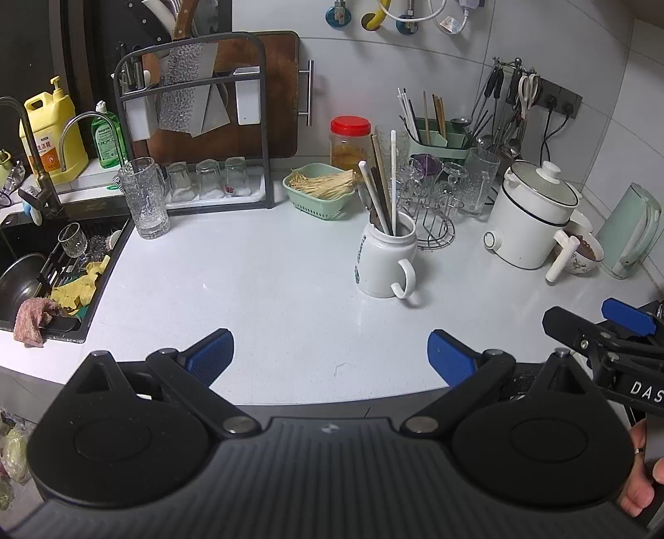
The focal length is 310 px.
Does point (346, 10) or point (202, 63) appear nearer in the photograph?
point (202, 63)

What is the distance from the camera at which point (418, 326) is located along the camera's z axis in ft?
1.56

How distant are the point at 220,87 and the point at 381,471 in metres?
0.61

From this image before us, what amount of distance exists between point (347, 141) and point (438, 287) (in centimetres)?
37.2

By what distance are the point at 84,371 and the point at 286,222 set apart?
58.2 cm

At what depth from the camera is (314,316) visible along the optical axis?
47.9cm

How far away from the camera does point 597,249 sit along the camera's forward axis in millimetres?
558

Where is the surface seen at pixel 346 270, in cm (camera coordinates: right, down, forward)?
(2.7, 1.6, 55.4)

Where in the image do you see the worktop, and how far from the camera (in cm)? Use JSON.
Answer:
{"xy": [248, 290], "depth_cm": 50.5}

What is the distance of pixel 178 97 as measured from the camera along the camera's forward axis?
472mm

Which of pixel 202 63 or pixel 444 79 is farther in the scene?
pixel 444 79

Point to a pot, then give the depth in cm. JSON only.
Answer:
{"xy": [530, 219], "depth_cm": 50.6}

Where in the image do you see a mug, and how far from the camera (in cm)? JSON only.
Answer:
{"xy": [385, 257], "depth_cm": 44.9}

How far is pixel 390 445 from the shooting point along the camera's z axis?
0.05m

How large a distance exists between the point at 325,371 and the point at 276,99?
55.5 cm

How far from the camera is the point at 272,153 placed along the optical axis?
2.187 ft

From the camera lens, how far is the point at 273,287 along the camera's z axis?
51.4 centimetres

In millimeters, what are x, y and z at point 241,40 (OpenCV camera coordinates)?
(-191, -472, 518)

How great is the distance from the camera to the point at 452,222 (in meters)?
0.69

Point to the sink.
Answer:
[37, 282]

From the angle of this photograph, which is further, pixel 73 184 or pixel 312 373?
pixel 73 184

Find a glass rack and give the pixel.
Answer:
(431, 199)
